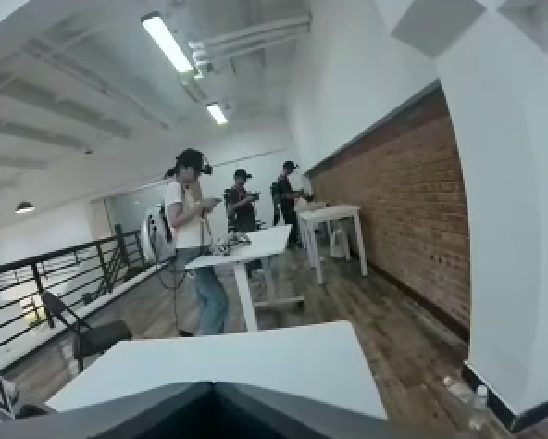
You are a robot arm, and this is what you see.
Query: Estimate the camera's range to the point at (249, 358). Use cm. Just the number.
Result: 50.1
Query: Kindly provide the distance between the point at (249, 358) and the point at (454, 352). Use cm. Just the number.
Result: 133.4
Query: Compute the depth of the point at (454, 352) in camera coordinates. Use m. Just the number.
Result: 1.286
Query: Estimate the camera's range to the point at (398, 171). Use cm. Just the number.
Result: 191.9
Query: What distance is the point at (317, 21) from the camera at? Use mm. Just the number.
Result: 2213
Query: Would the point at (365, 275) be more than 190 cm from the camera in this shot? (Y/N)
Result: Y.
